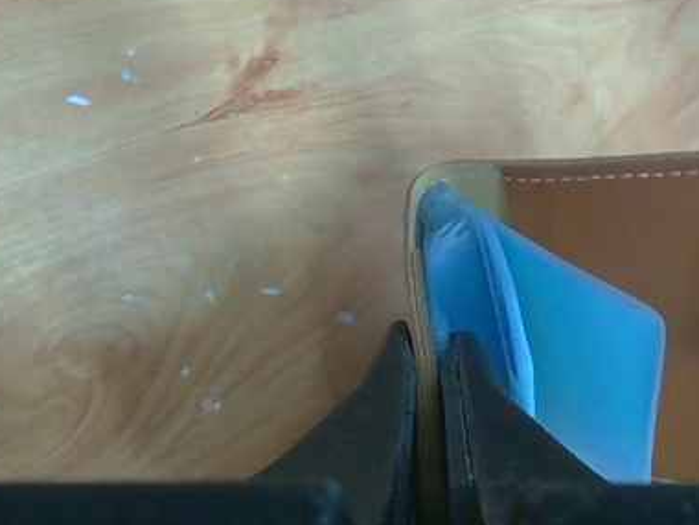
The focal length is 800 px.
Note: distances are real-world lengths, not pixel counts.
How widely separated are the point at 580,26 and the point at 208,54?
0.410 feet

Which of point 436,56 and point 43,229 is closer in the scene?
point 43,229

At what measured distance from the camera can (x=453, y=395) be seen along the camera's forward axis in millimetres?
109

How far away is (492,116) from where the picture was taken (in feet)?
0.707

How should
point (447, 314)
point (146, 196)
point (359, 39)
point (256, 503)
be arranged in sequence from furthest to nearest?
1. point (359, 39)
2. point (146, 196)
3. point (447, 314)
4. point (256, 503)

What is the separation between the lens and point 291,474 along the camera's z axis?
3.33 inches

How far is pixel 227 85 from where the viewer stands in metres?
0.170

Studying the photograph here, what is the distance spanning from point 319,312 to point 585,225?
6.5 cm

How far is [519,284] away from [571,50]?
12.3cm

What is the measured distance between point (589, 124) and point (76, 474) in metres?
0.172

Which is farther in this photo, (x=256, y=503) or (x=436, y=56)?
(x=436, y=56)

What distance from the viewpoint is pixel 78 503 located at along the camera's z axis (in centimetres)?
3.6

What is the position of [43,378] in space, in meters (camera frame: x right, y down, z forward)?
(-0.055, 0.021, 0.151)

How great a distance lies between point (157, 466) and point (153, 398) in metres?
0.014

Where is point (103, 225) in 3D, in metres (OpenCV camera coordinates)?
(-0.046, -0.007, 0.156)

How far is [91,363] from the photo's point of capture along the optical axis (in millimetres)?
156

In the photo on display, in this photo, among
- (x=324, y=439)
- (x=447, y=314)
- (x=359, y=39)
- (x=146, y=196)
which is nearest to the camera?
(x=324, y=439)

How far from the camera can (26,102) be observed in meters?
0.148

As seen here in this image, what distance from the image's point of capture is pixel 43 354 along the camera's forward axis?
0.151m

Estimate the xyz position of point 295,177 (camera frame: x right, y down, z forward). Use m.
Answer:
(-0.012, -0.019, 0.180)

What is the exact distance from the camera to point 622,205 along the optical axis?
0.485 feet
